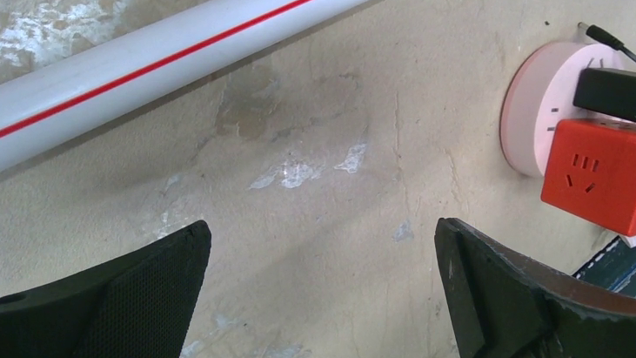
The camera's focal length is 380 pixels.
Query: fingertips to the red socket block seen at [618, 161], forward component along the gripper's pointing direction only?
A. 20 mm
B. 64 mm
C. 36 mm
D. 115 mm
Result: B. 64 mm
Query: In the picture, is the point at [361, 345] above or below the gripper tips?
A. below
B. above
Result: A. below
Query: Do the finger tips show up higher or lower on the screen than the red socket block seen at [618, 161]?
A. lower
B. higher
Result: A. lower
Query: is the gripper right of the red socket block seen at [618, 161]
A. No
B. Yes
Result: A. No
